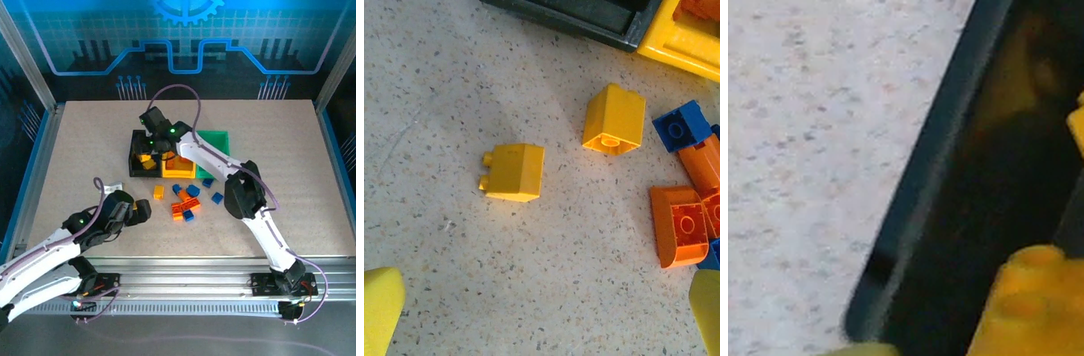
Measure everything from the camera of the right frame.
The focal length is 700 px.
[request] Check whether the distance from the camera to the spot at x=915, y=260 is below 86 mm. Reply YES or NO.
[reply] NO
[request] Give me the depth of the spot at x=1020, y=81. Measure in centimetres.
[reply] Somewhere near 15.6 cm.
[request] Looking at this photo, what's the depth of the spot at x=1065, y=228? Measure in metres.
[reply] Maybe 0.210 m.
